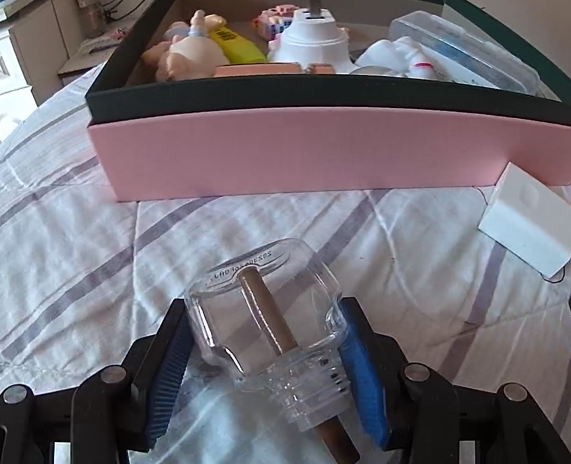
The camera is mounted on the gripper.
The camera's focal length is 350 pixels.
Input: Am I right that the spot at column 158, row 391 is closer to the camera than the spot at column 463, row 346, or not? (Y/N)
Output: Y
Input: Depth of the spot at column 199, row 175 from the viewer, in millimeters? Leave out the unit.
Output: 144
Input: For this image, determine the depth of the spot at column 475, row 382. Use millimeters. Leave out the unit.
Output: 105
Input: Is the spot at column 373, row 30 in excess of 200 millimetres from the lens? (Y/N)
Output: Y
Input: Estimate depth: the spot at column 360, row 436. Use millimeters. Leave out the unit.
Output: 93
